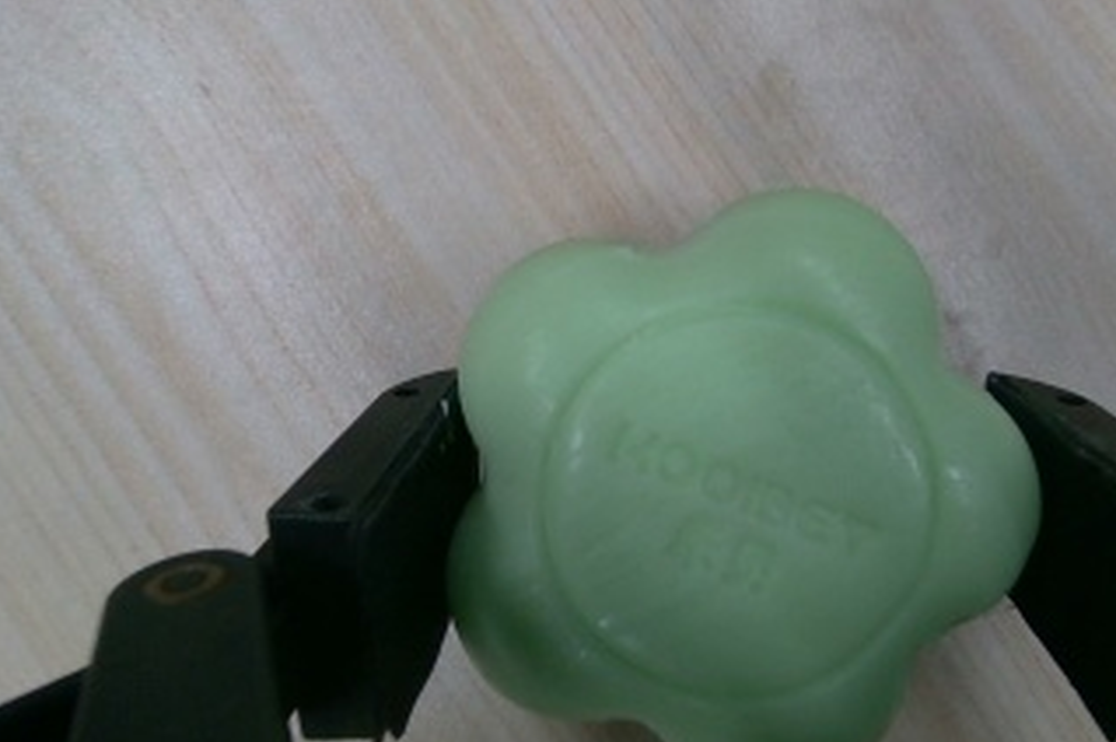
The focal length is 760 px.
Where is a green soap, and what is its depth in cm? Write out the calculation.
Position in the image: (750, 512)
Edges: (484, 484), (1033, 484)
Size in pixels = 1033 - 484 = 549 px
Real size ≈ 4.9 cm
Distance = focal length * real size / size in pixels = 760 * 4.9 / 549 = 6.8 cm
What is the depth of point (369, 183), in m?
0.106
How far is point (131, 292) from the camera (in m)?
0.106
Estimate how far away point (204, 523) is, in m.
0.108
